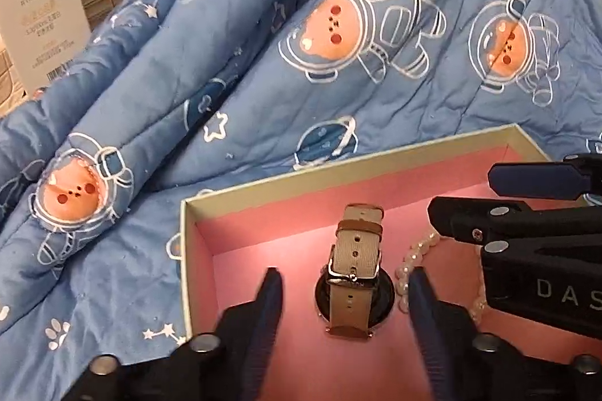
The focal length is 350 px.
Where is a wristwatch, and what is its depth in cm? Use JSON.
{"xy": [355, 258], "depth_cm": 12.8}
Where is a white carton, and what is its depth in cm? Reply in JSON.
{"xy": [63, 31], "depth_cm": 29.3}
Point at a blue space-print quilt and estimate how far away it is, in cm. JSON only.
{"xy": [349, 5], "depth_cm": 20.8}
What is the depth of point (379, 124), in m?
0.253
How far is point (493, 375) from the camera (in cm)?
6.1
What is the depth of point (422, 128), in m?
0.259
